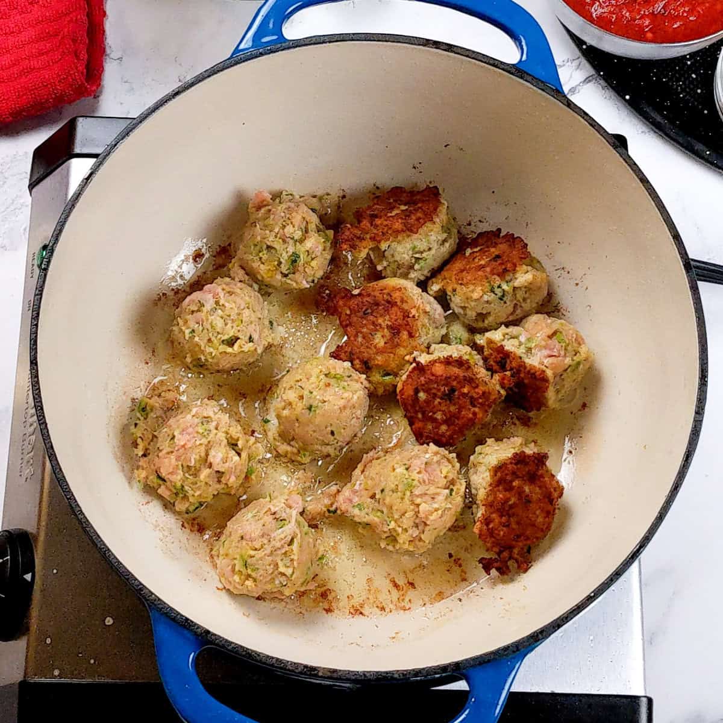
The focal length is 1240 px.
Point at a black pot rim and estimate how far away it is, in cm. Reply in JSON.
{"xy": [303, 666], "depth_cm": 44.8}
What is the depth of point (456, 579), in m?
0.523
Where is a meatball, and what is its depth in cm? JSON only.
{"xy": [511, 500], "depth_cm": 49.6}
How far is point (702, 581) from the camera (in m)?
0.567
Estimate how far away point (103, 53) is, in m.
0.582
